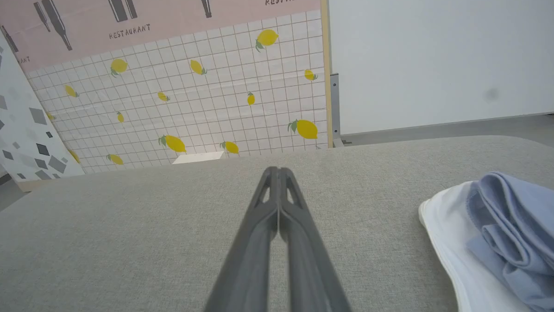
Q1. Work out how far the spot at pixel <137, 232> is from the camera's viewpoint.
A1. 0.280 metres

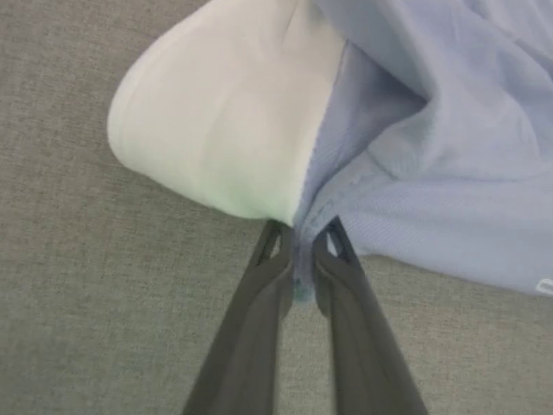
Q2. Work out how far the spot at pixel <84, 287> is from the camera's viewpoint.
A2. 0.135 metres

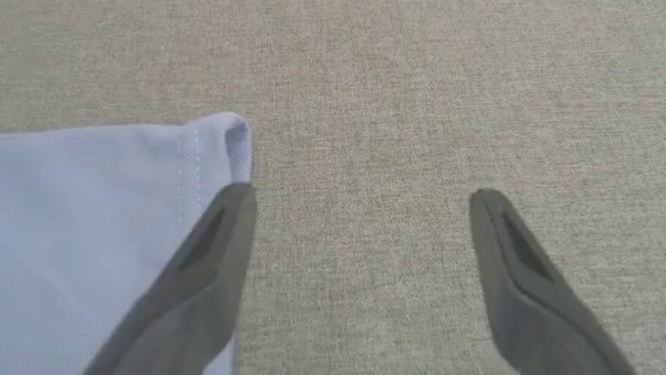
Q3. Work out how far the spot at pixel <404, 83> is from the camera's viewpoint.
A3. 0.198 metres

